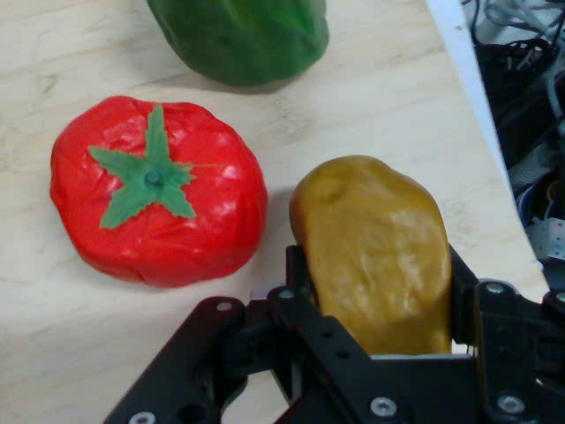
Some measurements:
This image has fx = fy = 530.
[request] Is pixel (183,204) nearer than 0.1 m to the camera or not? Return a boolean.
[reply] false
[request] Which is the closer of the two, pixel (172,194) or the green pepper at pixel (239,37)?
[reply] pixel (172,194)
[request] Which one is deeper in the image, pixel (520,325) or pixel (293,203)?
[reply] pixel (293,203)
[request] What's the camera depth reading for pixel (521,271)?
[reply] ~0.246 m
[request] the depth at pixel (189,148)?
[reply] ~0.184 m
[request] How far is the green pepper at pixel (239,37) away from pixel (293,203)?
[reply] ~0.073 m
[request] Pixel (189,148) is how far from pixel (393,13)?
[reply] ~0.151 m
